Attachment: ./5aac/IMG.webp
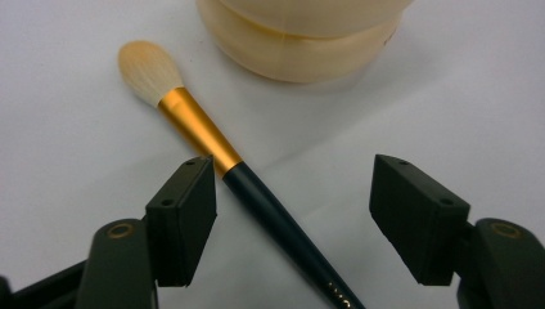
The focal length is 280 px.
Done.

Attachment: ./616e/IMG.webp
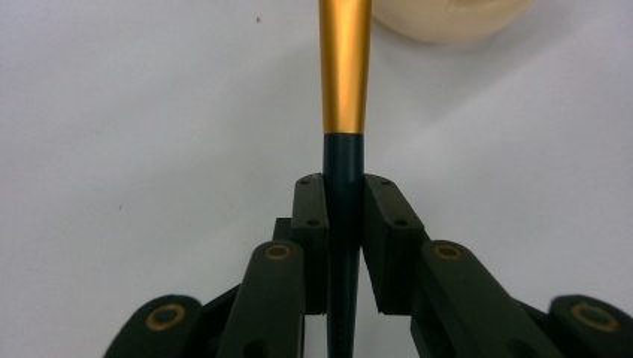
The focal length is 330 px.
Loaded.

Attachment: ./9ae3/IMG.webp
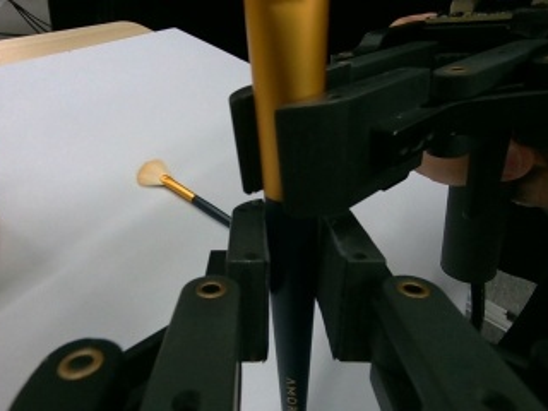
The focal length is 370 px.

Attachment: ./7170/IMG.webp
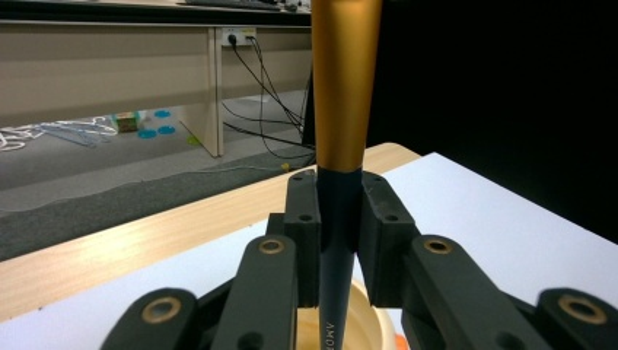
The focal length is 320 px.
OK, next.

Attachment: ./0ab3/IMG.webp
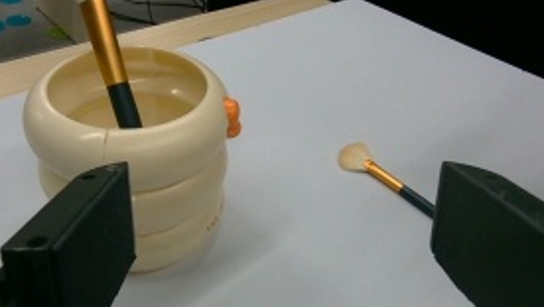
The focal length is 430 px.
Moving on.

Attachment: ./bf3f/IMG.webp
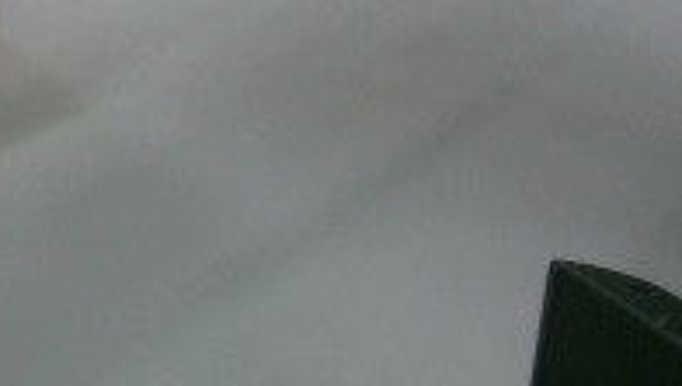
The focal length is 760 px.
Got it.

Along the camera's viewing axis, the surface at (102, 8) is 12 in out.
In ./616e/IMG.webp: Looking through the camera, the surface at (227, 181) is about 6 in away.
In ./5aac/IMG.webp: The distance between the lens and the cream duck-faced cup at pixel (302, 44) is 5 in.
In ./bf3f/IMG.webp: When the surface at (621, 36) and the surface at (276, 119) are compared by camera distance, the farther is the surface at (621, 36).
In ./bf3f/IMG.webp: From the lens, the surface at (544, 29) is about 14 in away.
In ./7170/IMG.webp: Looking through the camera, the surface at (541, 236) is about 16 in away.
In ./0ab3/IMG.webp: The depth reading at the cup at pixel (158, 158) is 7 in.
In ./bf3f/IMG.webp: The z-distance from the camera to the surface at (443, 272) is 9 in.
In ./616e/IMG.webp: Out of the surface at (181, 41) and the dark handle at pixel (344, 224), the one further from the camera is the surface at (181, 41).
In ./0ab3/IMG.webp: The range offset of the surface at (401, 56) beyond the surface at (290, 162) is 7 in.
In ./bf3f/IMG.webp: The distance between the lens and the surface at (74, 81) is 10 in.
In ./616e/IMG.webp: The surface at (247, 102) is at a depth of 6 in.
